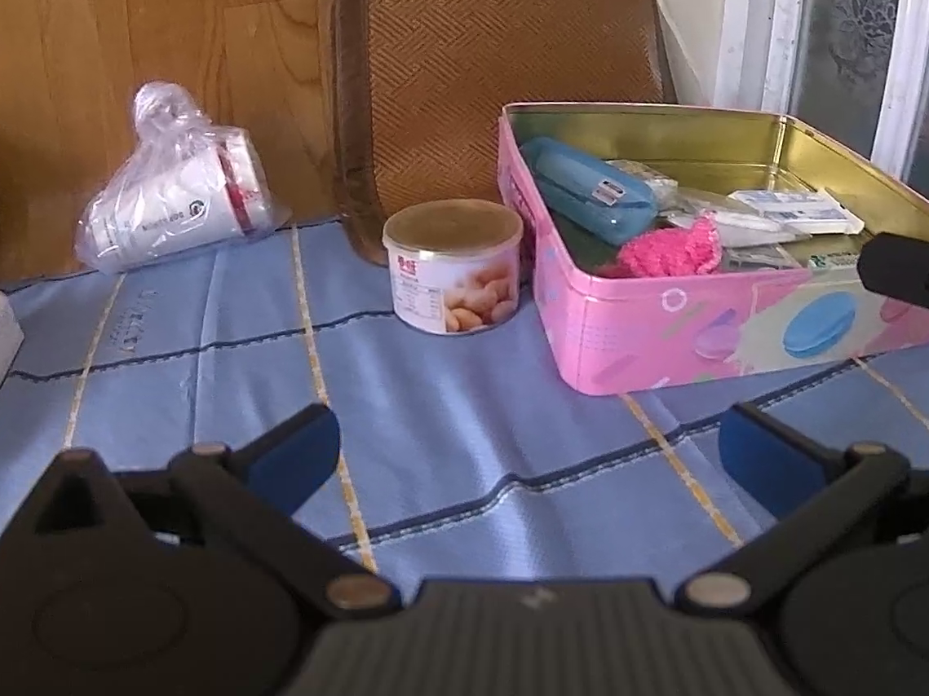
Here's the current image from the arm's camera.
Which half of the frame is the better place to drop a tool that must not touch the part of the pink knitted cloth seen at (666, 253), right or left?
left
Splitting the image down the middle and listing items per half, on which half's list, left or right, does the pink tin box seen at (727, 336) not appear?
left
